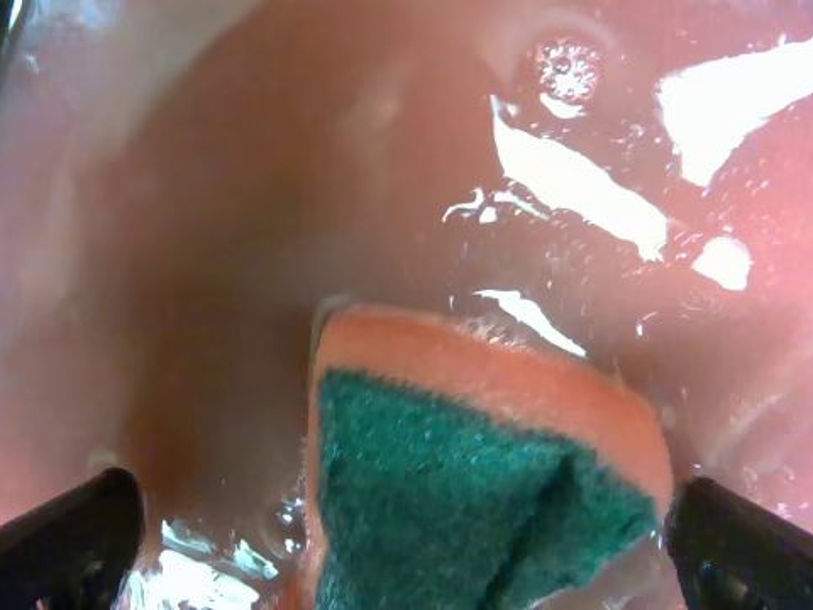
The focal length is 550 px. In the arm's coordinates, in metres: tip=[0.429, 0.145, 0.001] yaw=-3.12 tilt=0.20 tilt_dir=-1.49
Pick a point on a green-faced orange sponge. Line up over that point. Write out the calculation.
Green-faced orange sponge: pixel (490, 473)
Spot straight below the gripper: (402, 501)
Offset right in the picture: about 0.013 m
Offset up in the picture: about 0.012 m
Picture right, in the arm's axes = (cos(yaw), sin(yaw)) = (cos(-3.12), sin(-3.12)) = (-1.000, -0.022)
Picture up, in the arm's axes = (-sin(yaw), cos(yaw)) = (0.022, -1.000)
Move = offset right * picture right + offset up * picture up = 0.013 * (-1.000, -0.022) + 0.012 * (0.022, -1.000) = (-0.013, -0.012) m
New position = tip + move = (0.429, 0.145) + (-0.013, -0.012) = (0.416, 0.133) m
Distance to move = sqrt((-0.013)^2 + (-0.012)^2) = 0.018 m
Lined up to begin with (within 0.02 m)? 0.018 < 0.02, so yes
